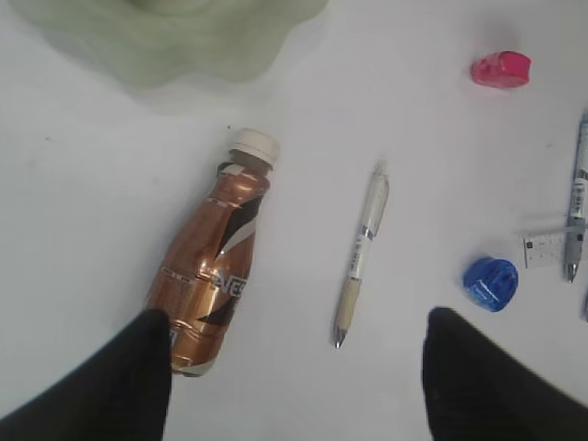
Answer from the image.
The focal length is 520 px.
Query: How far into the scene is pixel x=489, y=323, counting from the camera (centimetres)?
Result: 44.1 centimetres
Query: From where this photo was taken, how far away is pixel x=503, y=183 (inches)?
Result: 17.4 inches
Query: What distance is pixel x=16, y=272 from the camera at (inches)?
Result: 13.9 inches
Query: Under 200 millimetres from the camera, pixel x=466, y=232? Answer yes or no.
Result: no
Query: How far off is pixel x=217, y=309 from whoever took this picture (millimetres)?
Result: 332 millimetres
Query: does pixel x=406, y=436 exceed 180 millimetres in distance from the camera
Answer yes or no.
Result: yes
